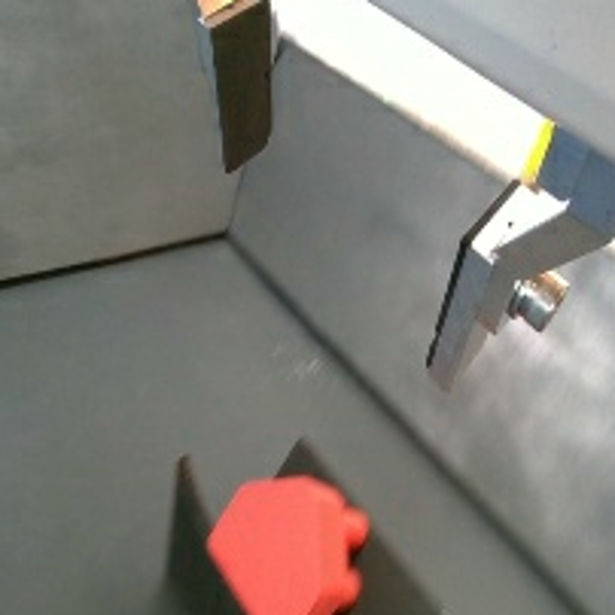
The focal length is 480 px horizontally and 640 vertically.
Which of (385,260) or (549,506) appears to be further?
(385,260)

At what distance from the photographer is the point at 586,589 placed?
33.6 cm

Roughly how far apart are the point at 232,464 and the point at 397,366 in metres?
0.169

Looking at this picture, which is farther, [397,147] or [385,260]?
[397,147]

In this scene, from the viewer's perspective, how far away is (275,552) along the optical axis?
206mm

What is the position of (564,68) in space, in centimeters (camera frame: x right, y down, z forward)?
(3.5, -2.5, 6.6)

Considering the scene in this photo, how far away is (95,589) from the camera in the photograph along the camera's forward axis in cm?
25.9

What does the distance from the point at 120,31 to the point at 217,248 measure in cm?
19.0

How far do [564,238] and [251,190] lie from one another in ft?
1.619

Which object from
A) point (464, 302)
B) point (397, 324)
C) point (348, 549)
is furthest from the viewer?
point (397, 324)

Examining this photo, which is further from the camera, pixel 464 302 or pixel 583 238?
pixel 464 302

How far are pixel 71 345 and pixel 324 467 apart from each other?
0.716 feet

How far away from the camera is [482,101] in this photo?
55.0cm

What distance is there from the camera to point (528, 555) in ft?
1.168

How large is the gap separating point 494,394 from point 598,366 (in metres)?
0.081

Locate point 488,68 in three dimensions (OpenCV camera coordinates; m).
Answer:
(0.028, -0.027, 0.074)

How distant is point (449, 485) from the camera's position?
1.280ft

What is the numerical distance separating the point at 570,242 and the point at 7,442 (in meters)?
0.334

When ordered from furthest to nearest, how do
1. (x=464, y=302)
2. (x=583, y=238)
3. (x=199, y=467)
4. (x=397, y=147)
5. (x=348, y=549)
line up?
(x=397, y=147)
(x=199, y=467)
(x=348, y=549)
(x=464, y=302)
(x=583, y=238)

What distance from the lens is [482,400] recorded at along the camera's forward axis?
1.314ft

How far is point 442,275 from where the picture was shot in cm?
45.0

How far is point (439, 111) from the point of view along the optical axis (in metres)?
0.575

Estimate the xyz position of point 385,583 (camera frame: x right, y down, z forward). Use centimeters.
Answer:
(4.6, 12.4, 28.0)
